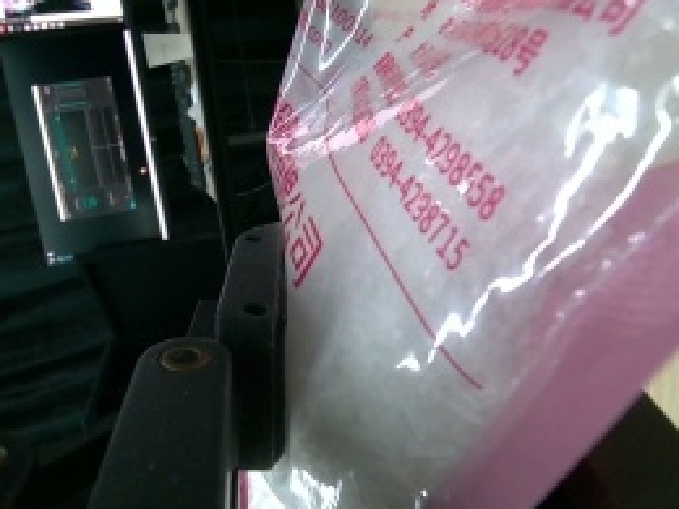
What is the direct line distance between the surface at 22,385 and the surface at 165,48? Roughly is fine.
177 centimetres
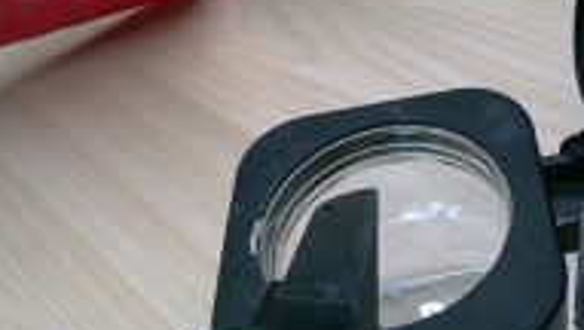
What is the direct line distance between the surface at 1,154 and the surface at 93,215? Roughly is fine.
8 centimetres
